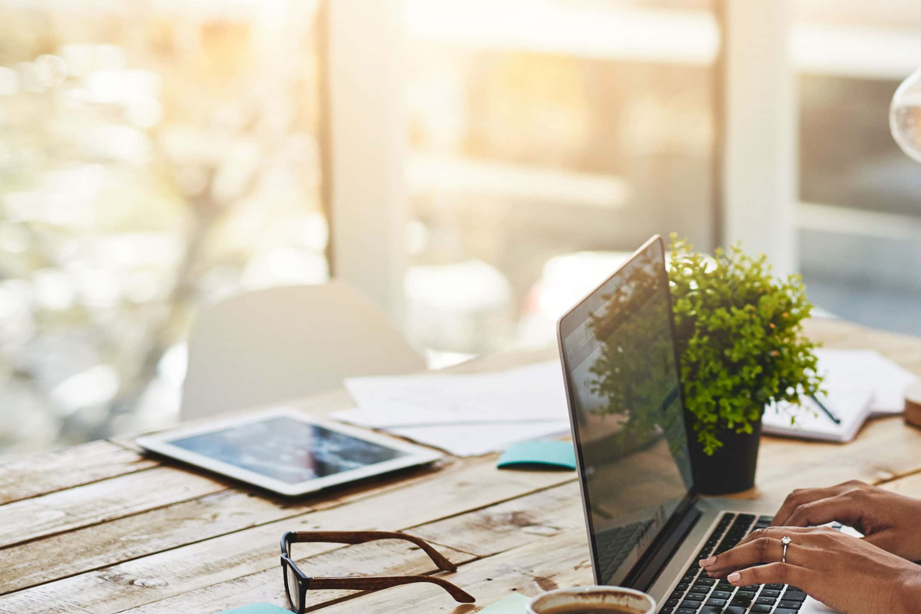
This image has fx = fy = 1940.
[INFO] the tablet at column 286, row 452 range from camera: 1.8m
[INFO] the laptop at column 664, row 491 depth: 1.5m
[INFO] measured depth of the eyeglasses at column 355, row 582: 1.5m
